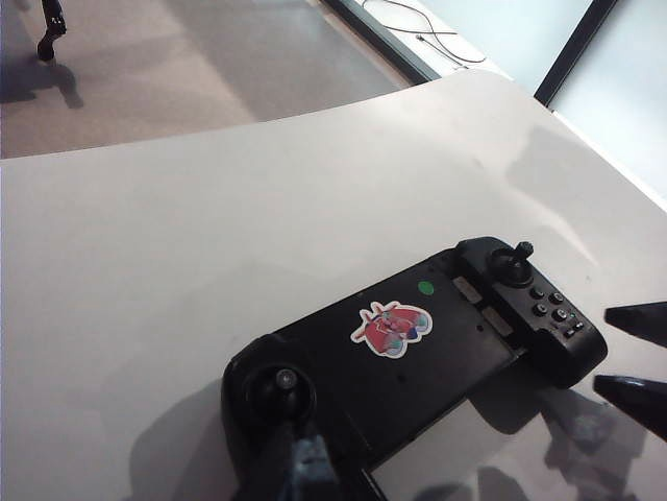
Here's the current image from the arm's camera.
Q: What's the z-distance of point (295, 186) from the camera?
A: Somewhere near 14.2 in.
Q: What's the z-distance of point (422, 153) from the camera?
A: Somewhere near 16.8 in.
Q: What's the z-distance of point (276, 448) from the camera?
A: Somewhere near 3.5 in.
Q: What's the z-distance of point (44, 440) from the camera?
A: Somewhere near 8.6 in.
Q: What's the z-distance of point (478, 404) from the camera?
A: Somewhere near 11.2 in.
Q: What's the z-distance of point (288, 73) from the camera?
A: Somewhere near 68.4 in.
